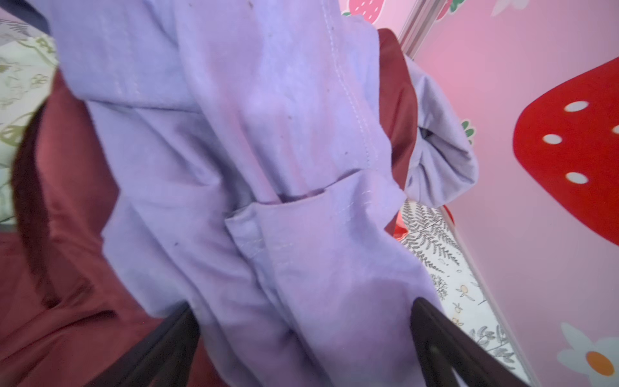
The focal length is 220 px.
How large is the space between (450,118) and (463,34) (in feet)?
0.79

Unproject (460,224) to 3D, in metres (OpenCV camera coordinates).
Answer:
(0.247, 0.054, 0.346)

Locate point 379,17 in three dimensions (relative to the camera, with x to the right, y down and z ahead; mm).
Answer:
(137, -298, 403)

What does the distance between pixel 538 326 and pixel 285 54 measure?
0.38 m

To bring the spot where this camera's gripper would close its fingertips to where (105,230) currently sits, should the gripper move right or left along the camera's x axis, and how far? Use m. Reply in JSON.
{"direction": "left", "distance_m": 0.079}

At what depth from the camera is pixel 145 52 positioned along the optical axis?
8.1cm

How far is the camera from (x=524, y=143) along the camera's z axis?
0.27 metres

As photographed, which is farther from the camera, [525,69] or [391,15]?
[391,15]

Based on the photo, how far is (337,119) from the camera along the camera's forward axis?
11.3 centimetres

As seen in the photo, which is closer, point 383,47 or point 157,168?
point 157,168

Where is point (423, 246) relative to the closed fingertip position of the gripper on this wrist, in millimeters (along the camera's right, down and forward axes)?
(147, 17, 173)

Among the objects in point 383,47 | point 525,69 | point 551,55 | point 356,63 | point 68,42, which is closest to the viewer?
point 68,42

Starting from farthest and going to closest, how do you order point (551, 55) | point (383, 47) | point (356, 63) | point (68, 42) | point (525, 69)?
point (525, 69), point (551, 55), point (383, 47), point (356, 63), point (68, 42)

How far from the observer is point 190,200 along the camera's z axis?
8.5cm

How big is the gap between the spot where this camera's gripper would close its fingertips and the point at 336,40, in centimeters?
13.1

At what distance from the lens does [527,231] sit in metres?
0.26

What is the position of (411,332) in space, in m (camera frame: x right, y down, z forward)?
(0.046, 0.059, 0.095)

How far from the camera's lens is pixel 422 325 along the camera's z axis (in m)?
0.09

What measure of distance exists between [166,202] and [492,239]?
1.267 ft

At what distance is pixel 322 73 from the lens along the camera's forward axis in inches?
4.36

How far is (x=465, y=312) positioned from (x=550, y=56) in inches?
11.22

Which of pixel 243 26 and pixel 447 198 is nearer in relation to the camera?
pixel 243 26

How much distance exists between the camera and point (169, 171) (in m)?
0.09

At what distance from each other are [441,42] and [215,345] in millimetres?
500

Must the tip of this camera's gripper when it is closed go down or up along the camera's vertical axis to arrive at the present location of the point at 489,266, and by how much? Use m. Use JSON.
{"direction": "down", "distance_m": 0.052}

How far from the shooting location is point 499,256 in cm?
29.2

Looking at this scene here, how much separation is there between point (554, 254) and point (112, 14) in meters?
0.40
